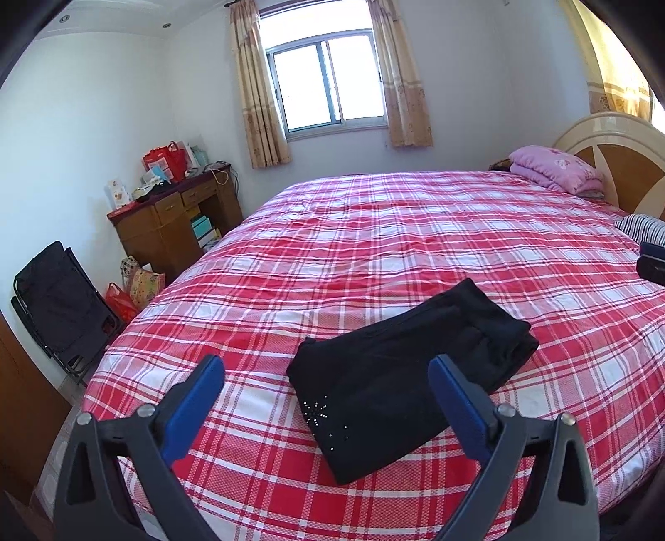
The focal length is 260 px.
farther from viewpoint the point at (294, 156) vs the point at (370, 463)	point at (294, 156)
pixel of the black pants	(407, 374)
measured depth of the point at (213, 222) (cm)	216
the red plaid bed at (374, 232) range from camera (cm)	62
